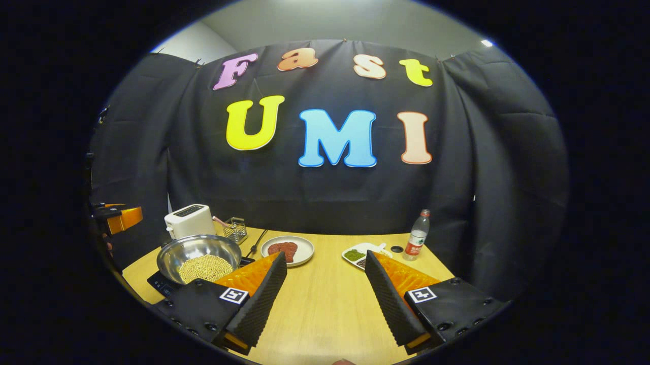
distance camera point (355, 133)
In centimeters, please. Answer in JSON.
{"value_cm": 70.2}
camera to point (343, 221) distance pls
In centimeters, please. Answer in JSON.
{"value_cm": 78.0}
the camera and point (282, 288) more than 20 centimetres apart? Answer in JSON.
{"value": true}
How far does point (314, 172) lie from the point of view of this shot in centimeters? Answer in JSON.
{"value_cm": 74.8}
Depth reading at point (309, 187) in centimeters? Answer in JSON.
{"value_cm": 76.2}
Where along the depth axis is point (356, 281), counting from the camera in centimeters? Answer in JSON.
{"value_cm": 42.3}
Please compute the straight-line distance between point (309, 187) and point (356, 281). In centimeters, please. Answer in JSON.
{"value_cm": 50.1}
